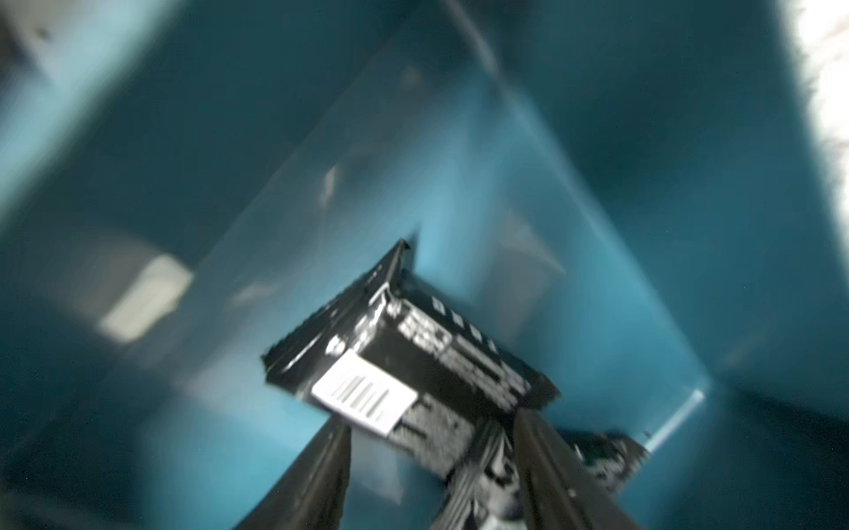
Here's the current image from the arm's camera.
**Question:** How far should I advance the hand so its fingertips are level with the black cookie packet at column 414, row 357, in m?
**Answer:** 0.008 m.

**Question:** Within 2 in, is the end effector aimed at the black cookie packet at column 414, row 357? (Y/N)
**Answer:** Y

